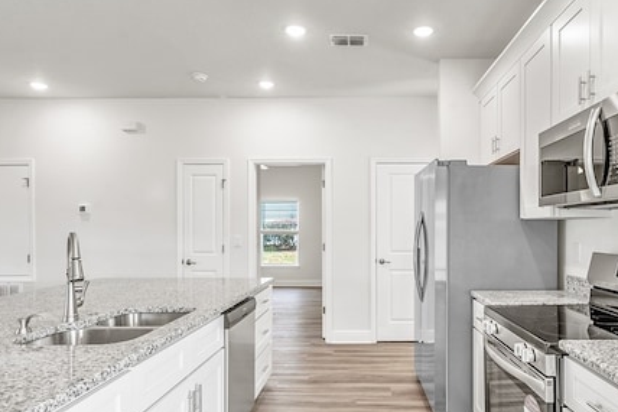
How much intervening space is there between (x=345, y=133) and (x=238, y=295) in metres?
3.07

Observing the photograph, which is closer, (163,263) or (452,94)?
(452,94)

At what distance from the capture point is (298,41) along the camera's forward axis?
12.8 feet

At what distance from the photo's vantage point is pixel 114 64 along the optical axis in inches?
182

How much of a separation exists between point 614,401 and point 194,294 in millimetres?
2300

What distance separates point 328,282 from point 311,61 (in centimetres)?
239

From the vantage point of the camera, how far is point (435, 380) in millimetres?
2959

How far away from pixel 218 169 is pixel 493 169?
3.44 m

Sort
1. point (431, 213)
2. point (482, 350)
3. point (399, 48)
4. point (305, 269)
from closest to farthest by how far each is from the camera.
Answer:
1. point (482, 350)
2. point (431, 213)
3. point (399, 48)
4. point (305, 269)

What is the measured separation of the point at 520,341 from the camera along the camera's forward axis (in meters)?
1.78

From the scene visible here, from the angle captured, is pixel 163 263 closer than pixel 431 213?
No

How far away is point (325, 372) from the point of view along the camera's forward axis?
4150 mm

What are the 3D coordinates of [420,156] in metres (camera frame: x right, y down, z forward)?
(1.28, -0.55, 5.34)

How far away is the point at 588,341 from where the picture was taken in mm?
1487

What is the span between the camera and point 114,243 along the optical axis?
227 inches

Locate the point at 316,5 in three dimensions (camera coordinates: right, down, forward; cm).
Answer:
(7, -133, 329)

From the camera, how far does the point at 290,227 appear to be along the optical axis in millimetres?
11005

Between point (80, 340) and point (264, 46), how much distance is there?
2783mm

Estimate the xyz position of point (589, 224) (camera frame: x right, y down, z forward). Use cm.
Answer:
(161, 11, 258)

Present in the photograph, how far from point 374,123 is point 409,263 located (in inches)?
64.5

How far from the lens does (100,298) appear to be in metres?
2.76

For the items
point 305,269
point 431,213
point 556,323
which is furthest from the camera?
point 305,269

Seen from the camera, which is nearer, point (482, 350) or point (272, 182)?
point (482, 350)
